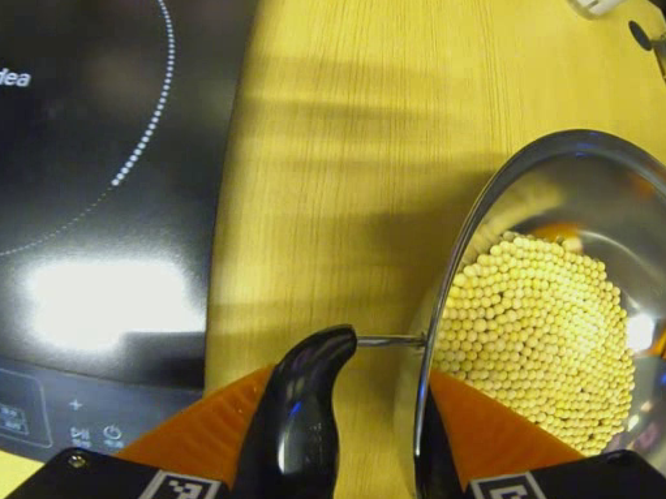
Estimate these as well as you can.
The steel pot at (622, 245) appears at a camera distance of 204 millimetres.
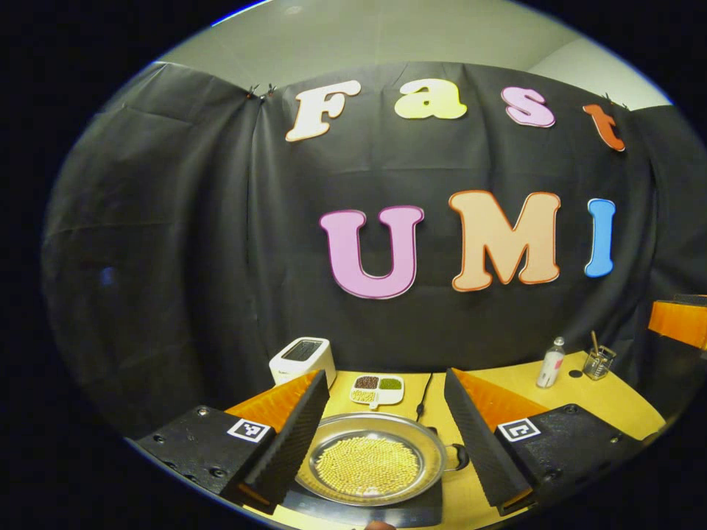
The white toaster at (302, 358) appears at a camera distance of 582 millimetres.
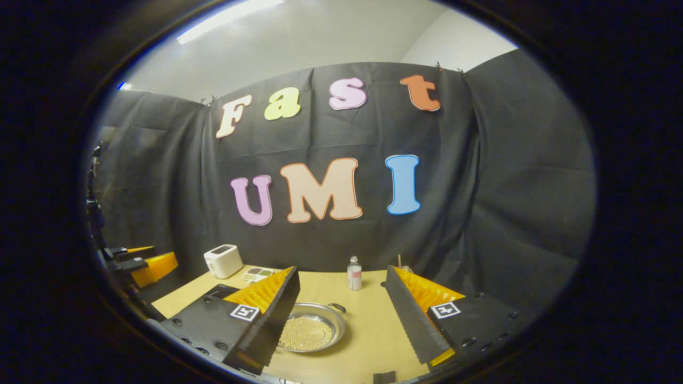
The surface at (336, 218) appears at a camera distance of 807 millimetres.
